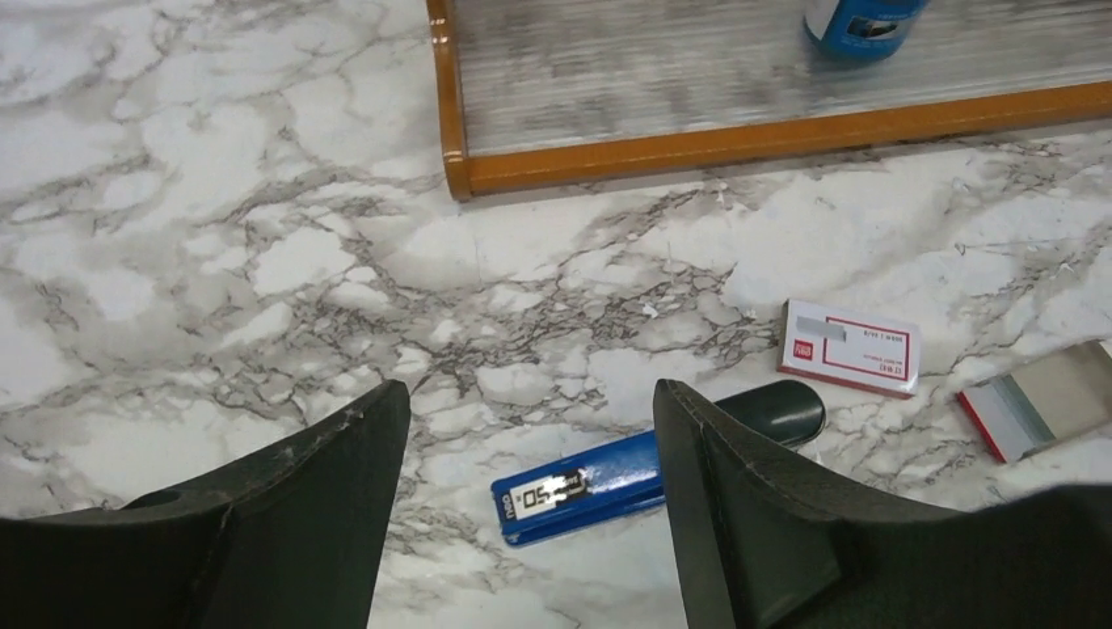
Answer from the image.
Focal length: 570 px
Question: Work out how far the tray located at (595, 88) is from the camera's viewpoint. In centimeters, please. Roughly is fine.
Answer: 37 cm

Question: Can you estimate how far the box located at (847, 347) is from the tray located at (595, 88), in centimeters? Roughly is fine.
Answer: 22 cm

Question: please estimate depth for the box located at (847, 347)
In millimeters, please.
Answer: 292 mm

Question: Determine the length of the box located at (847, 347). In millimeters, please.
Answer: 69 mm

